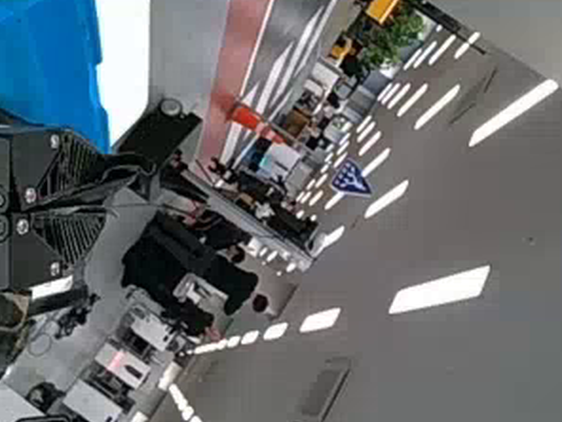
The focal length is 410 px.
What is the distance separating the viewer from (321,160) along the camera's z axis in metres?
10.44

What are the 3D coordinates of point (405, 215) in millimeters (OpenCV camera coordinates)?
(1544, 60, 5376)

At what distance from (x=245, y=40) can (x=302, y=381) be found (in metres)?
3.73

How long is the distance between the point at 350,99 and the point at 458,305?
27.264 feet

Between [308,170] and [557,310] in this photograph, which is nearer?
[557,310]

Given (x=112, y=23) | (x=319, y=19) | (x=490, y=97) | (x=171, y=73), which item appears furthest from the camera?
(x=319, y=19)

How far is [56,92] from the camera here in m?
0.46

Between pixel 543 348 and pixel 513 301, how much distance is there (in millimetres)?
477

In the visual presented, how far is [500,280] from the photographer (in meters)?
3.14

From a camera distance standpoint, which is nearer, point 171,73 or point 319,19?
point 171,73

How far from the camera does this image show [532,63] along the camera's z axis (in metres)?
2.27

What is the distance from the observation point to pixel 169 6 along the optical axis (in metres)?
2.22

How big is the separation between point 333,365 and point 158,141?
3.08 m

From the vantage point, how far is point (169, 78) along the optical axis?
2842mm

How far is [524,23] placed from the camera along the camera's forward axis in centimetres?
214.2

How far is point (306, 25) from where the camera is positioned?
19.690ft

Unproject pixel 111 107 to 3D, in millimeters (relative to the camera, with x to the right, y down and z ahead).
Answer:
(-280, -171, 650)

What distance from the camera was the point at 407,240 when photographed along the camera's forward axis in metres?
4.91

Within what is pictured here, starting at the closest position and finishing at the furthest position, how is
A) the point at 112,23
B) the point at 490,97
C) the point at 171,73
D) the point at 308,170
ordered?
the point at 112,23 < the point at 171,73 < the point at 490,97 < the point at 308,170

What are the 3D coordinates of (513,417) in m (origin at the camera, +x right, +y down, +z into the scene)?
(1.236, 1.107, 2.333)

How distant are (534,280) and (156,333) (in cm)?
586.5

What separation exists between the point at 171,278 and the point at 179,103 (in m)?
2.50

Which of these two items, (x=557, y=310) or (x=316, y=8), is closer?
(x=557, y=310)
